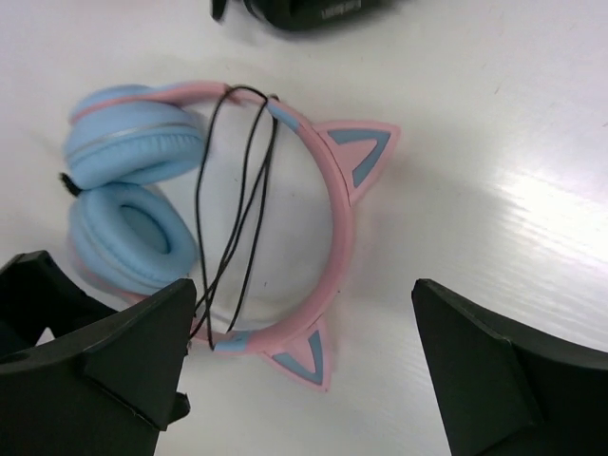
[request] which one is more distant the surface at <324, 270> or the surface at <555, 304>
[reply] The surface at <324, 270>
[request] What's the distance to the headphones located at <133, 190> from the camera position (centimetres)? A rough figure will do. Don't use digits.
[reply] Twenty-six centimetres
[request] Checking: how far is the pink headband located at <337, 218> from my camera right now (centimetres)? A rough figure will do. Don't use digits.
[reply] Twenty-three centimetres
